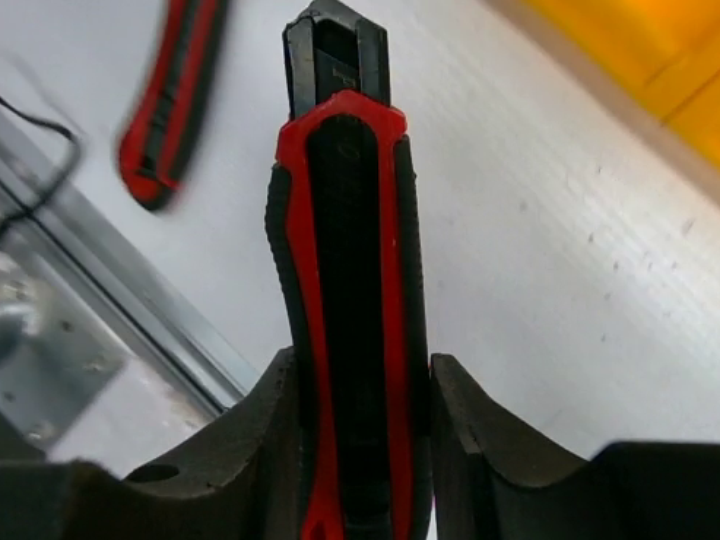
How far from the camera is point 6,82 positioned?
0.336m

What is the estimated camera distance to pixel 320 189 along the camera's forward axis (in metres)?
0.119

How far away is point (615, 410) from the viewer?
0.923 ft

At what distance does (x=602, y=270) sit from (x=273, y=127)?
183mm

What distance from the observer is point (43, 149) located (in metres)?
0.335

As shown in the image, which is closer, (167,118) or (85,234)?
(167,118)

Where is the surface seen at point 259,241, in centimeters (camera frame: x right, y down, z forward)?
(-5.4, -1.5, 31.3)

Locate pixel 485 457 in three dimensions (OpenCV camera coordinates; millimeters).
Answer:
(18, 26, 80)

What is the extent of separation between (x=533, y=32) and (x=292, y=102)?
0.677 ft

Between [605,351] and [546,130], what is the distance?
0.369 ft

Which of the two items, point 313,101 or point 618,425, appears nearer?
point 313,101

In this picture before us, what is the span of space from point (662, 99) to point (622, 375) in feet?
0.430

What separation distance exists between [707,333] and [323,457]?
0.736 feet

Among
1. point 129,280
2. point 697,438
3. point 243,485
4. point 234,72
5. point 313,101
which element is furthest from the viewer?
point 129,280

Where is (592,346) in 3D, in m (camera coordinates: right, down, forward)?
(0.116, 0.038, 0.282)

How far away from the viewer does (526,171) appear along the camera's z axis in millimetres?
282

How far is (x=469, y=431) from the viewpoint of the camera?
92 millimetres

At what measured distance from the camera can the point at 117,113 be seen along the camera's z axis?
1.061ft

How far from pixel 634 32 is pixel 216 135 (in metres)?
0.208

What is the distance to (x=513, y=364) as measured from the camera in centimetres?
29.0

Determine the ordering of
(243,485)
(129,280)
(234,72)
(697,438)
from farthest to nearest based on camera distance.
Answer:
(129,280) → (234,72) → (697,438) → (243,485)

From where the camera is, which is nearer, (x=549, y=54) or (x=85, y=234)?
(x=549, y=54)

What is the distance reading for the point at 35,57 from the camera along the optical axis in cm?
33.1
